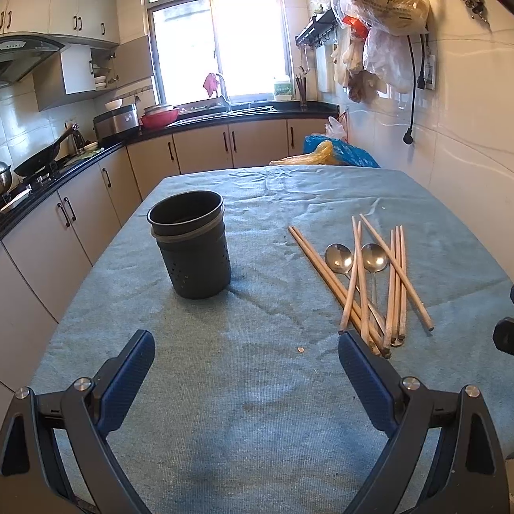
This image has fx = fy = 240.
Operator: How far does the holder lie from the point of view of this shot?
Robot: 9.0 inches.
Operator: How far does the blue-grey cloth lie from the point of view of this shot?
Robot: 6.6 inches.
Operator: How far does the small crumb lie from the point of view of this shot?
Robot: 8.5 inches.
